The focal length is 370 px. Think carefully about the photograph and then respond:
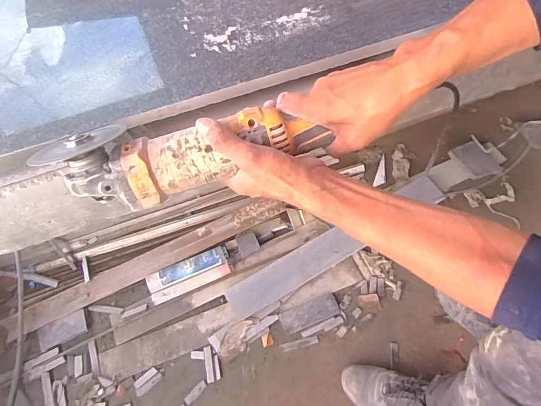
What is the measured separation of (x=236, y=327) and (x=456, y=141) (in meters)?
1.02

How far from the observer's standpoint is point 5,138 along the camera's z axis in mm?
428

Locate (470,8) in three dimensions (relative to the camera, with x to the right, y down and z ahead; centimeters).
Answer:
(17.7, -17.2, 32.4)

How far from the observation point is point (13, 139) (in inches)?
16.79

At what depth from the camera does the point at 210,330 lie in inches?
42.73

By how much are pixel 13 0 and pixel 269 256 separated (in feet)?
2.87

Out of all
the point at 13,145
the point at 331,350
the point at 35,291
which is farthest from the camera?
the point at 35,291

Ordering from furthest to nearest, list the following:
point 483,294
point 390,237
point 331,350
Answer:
1. point 331,350
2. point 390,237
3. point 483,294

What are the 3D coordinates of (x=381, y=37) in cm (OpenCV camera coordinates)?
(14.7, -21.8, 48.4)

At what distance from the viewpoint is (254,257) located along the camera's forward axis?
1.17 metres

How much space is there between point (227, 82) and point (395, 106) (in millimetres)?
209

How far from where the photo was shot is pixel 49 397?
3.371 feet

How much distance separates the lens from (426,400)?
0.83 metres

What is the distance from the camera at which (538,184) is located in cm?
128.1

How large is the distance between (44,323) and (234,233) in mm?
630

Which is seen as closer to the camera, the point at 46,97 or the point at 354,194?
the point at 354,194

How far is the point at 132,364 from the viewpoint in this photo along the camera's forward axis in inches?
41.63

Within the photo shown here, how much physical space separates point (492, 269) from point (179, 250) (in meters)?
1.01

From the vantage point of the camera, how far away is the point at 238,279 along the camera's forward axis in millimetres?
1138

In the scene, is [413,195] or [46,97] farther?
[413,195]

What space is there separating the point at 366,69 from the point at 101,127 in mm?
306

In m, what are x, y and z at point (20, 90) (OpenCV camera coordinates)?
(-0.322, -0.146, 0.473)
